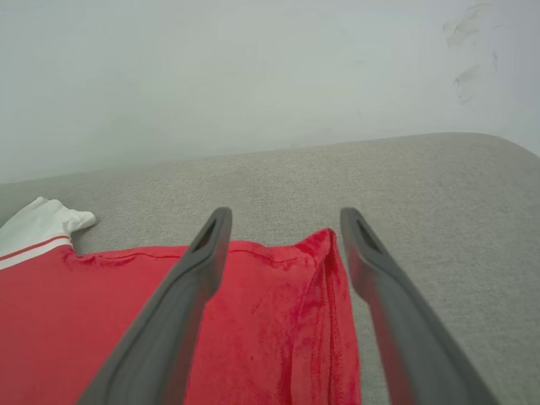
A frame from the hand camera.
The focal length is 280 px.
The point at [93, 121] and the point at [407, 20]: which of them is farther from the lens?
The point at [93, 121]
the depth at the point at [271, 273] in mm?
223mm
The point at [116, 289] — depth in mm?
242mm
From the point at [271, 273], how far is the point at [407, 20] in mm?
495mm
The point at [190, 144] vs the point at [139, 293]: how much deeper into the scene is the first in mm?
396mm
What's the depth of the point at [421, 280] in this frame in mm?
209mm
